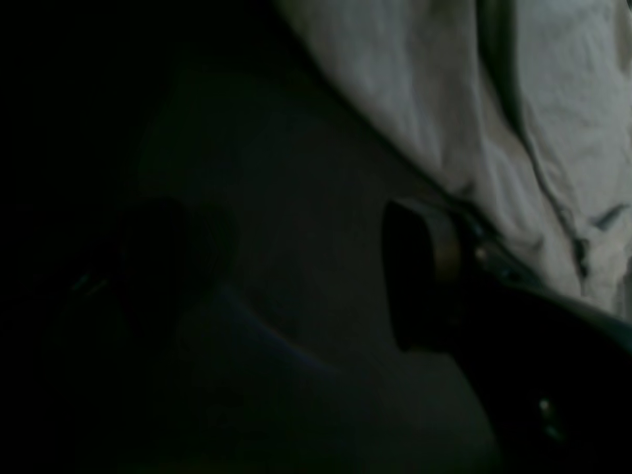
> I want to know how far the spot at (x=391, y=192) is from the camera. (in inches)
8.0 inches.
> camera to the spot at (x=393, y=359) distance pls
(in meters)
0.195 meters.
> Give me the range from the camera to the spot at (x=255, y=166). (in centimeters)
15.0 centimeters.
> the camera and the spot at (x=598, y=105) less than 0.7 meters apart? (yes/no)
Yes.
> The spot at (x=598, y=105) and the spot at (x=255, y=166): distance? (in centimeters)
44.4 centimeters.
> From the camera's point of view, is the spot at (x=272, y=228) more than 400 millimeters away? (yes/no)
No.
